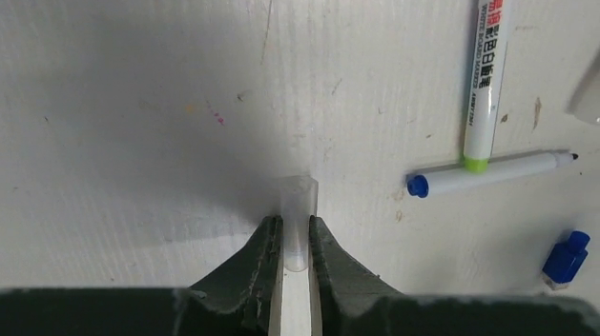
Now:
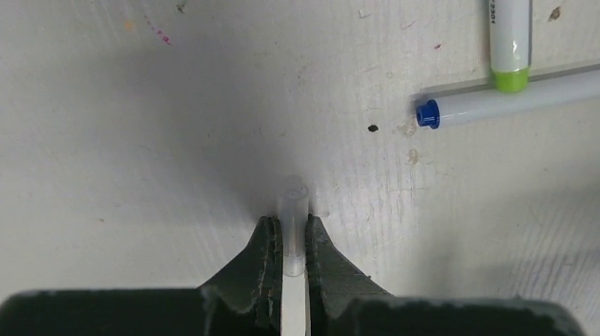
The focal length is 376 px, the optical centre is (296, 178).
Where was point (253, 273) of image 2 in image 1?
on the gripper
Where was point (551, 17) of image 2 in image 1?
[502, 120]
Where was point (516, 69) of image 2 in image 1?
[482, 158]
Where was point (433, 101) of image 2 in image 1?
[422, 177]
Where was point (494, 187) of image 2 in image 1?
[451, 238]
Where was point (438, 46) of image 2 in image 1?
[428, 136]
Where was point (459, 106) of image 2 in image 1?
[438, 180]
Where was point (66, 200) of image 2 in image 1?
[80, 260]
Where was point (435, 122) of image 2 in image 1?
[424, 193]
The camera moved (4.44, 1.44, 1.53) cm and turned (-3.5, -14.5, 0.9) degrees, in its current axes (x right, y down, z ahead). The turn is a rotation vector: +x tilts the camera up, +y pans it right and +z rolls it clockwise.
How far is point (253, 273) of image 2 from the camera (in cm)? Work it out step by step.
Same point in image 1: it moves with the camera, so can't triangulate
Estimated depth ~ 8.7 cm
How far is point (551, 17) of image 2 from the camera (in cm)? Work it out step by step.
Same point in image 1: (502, 120)
Lens distortion: small
With the camera's turn undone = (502, 120) rotated by (3.5, 14.5, -0.9) degrees = (652, 77)
Disparity in x = 652 - 551 = 101 px
Pixels from centre = 652 - 296 = 356 px
Depth = (focal length * move right - pixels from centre * move ahead) / disparity = (376 * 4.44 - 356 * 1.53) / 101 = (1669.44 - 544.68) / 101 = 1124.76 / 101 = 11.1 cm
